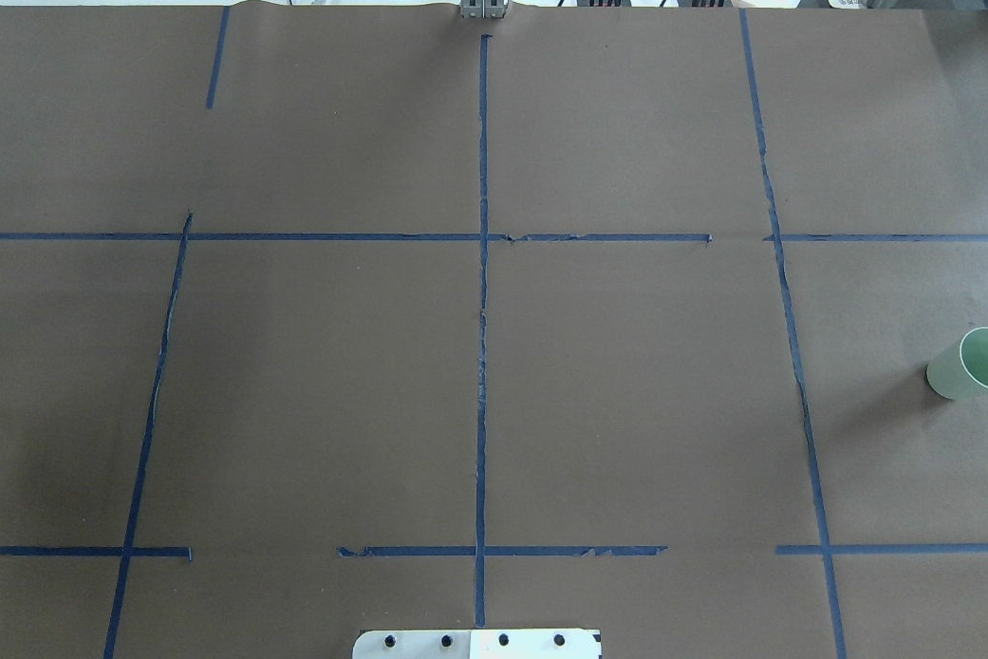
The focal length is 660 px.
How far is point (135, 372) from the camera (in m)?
0.826
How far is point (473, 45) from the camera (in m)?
1.013
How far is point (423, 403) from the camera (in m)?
0.818
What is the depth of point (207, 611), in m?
0.732
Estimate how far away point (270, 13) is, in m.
1.026
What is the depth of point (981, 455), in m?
0.797
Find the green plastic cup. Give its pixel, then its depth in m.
(987, 360), 0.800 m
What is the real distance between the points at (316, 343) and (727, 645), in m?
0.596
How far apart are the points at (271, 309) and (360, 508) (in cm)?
28.3
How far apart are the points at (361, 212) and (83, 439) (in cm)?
44.1
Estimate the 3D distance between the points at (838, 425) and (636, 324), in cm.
27.5
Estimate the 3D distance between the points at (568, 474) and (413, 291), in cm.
30.6
